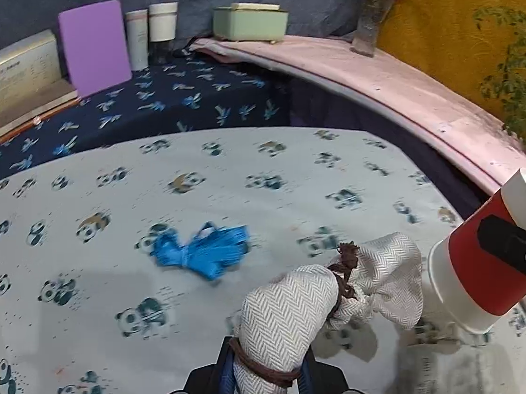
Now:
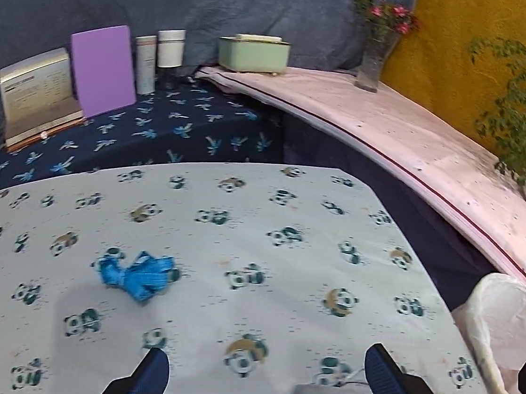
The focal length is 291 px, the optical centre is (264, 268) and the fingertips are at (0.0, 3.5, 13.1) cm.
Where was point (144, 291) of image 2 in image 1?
[218, 268]
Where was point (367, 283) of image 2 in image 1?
[430, 241]
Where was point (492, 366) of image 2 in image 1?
out of view
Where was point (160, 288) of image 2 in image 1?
[233, 263]
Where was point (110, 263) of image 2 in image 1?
[167, 240]
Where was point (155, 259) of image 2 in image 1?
[224, 230]
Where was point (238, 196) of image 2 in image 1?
[283, 159]
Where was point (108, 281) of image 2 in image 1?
[166, 262]
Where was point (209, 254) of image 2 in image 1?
[275, 221]
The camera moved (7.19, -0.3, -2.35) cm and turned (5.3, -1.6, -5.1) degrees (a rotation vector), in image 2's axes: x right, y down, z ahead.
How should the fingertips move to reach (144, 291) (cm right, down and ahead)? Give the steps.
In image 1: (218, 268)
Lens distortion: too large to triangulate
Depth ≈ 22.4 cm
Right of the camera ≈ -9.9 cm
Down from the camera ≈ 1.9 cm
Offset = (right, down, depth) - fingertips = (-9.9, 1.9, 22.4) - (0.0, 3.5, 13.1) = (-9.9, -1.6, 9.3) cm
Would closing now pinch that exact spot? no
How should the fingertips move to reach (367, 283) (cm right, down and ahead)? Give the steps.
In image 1: (430, 241)
Lens distortion: too large to triangulate
Depth ≈ 28.1 cm
Right of the camera ≈ 10.4 cm
Down from the camera ≈ 1.5 cm
Offset = (right, down, depth) - fingertips = (10.4, 1.5, 28.1) - (0.0, 3.5, 13.1) = (10.4, -2.0, 15.0) cm
Would closing now pinch that exact spot? no
